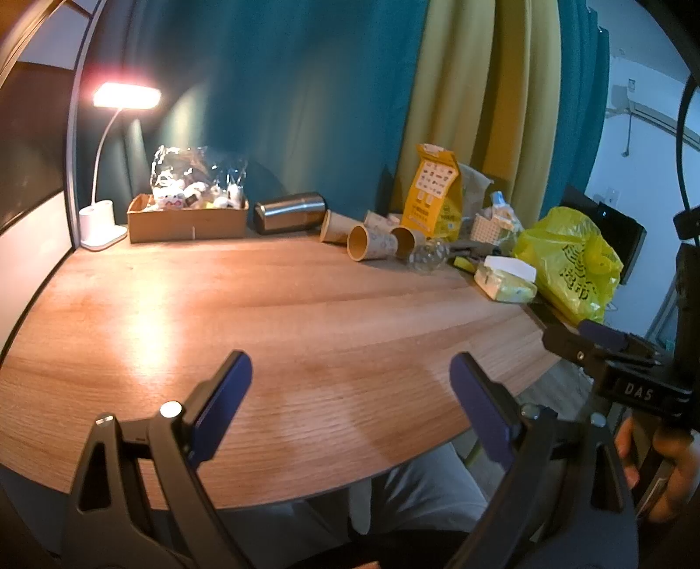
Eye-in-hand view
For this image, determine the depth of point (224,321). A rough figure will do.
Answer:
~30 cm.
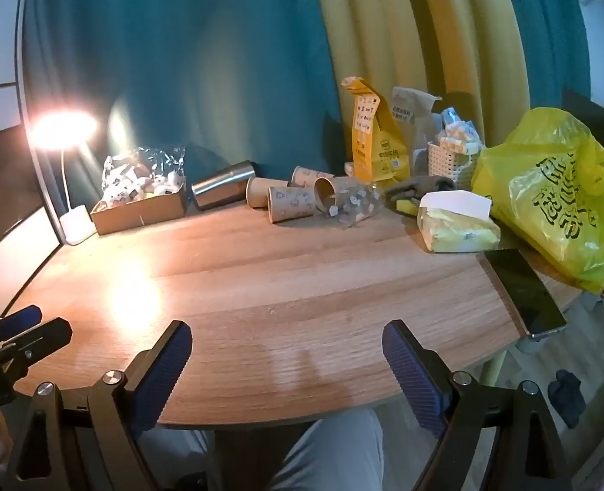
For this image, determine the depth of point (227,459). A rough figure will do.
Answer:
~36 cm.
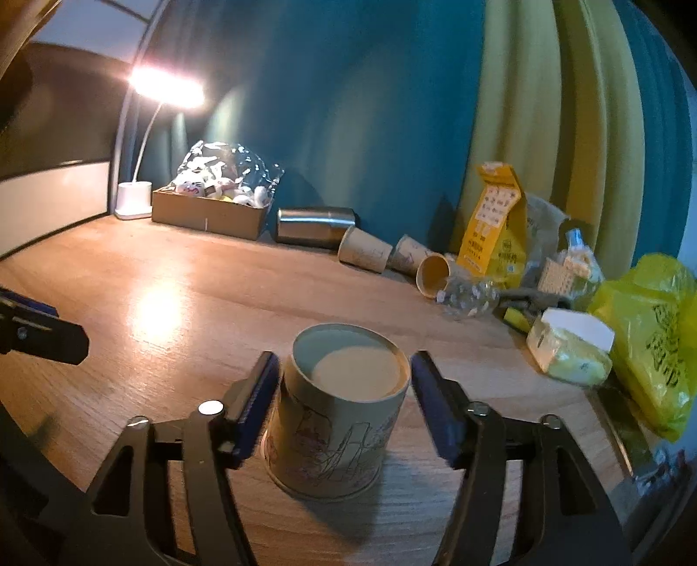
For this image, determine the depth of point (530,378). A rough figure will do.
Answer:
~25 cm.
